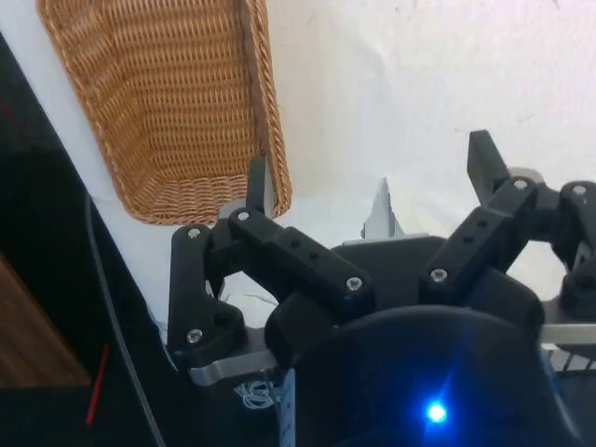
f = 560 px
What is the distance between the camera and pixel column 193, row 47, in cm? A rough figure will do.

approximately 55 cm

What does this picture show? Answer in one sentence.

A black robot gripper with open fingers is seen from above a white surface, with a brown woven basket at the upper left.

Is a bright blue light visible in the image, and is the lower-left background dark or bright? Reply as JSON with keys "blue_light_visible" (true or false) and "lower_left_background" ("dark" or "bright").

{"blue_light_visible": true, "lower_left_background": "dark"}

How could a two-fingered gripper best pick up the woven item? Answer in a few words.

Pinch its rim gently.

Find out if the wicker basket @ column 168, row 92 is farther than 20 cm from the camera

yep

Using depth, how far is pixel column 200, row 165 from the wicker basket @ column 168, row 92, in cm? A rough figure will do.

approximately 10 cm

